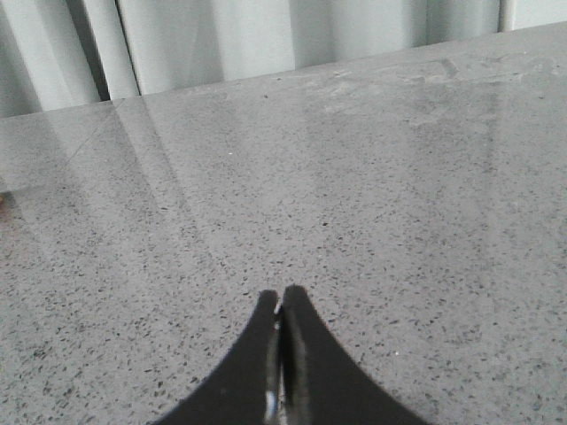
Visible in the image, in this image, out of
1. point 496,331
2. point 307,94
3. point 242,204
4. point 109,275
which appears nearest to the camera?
point 496,331

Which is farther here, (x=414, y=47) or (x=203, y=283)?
(x=414, y=47)

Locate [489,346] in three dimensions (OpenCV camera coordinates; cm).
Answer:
(8.5, 5.9, 17.9)

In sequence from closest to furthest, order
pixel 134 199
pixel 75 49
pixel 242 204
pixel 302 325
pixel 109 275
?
pixel 302 325, pixel 109 275, pixel 242 204, pixel 134 199, pixel 75 49

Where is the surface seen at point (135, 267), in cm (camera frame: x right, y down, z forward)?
(-8.8, 4.0, 26.6)

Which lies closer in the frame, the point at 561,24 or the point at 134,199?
the point at 134,199

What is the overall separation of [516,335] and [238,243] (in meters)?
0.155

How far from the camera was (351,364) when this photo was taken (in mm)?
78

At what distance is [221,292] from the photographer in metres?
0.234

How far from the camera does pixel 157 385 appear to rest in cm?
18.8

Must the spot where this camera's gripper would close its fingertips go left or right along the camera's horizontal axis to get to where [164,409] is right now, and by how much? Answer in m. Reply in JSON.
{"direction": "left", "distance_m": 0.050}

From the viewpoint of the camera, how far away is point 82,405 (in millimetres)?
185

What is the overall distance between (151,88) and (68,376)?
0.508 m

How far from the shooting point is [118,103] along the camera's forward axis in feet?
2.033

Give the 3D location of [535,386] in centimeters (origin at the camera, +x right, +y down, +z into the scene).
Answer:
(9.4, 6.8, 16.1)

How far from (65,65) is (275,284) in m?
0.534

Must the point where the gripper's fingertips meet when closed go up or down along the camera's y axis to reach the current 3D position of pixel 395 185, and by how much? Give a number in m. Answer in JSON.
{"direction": "up", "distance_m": 0.044}

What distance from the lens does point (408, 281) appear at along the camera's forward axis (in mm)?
219

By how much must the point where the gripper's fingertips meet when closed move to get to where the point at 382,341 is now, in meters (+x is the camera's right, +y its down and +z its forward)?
(0.041, 0.028, 0.073)

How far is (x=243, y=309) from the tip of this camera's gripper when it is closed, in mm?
108

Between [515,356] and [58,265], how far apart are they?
25.9 cm

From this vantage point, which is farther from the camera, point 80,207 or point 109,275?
point 80,207

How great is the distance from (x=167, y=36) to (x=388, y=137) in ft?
1.264

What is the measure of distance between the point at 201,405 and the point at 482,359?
0.146 m

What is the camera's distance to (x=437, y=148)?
34.3 centimetres

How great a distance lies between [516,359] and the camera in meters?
0.172

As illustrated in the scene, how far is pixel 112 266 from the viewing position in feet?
0.888
